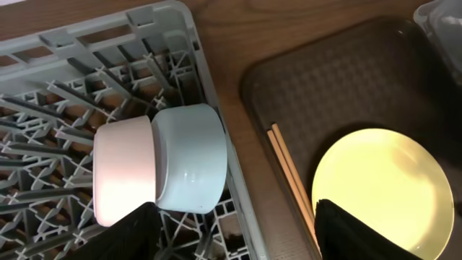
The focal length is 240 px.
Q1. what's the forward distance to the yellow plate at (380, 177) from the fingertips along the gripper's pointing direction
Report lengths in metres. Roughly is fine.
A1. 0.19

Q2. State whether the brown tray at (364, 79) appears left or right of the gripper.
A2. right

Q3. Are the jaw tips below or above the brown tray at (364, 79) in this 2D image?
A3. below

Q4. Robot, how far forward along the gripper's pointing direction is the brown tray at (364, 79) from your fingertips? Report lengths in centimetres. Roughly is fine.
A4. 28

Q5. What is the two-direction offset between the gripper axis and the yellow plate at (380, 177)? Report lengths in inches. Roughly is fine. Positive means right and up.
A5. (8, -5)

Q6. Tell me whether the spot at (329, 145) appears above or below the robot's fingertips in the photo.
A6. above

